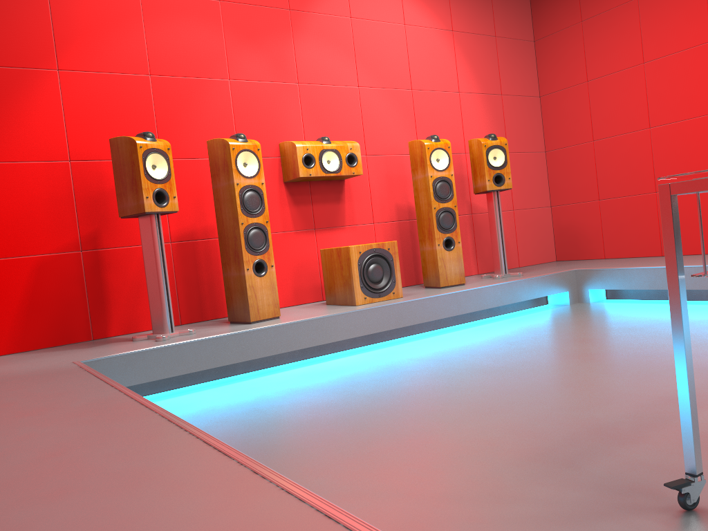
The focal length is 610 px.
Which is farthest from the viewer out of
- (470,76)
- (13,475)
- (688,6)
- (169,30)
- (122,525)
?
(470,76)

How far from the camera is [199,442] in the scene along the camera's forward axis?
1.28m

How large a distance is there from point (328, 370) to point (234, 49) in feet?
7.17

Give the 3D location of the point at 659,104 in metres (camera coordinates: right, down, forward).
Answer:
(2.32, -1.23, 4.66)

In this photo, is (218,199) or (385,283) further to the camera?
(385,283)

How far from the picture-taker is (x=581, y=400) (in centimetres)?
211

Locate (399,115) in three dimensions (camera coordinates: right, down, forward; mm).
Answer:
(344, -1138, 4660)

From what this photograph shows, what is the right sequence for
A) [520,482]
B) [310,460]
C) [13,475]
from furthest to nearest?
[310,460] > [520,482] > [13,475]

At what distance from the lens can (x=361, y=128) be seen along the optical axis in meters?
4.46

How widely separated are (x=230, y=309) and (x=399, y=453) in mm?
1894

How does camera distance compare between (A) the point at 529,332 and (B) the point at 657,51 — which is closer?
(A) the point at 529,332

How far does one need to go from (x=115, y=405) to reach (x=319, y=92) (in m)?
3.05

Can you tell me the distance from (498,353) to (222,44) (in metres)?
2.55

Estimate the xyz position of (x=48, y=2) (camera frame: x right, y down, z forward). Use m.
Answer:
(-1.67, -1.44, 3.34)

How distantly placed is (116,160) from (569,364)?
2.40 metres

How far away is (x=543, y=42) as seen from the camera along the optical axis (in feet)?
17.9

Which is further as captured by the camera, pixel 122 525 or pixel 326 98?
pixel 326 98

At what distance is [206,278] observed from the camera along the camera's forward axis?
149 inches

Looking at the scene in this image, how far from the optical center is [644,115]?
477 centimetres

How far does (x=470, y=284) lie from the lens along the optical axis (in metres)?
4.24

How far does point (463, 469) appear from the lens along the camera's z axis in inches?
63.7

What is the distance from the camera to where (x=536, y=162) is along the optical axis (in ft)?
18.1

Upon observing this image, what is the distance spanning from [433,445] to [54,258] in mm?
2456
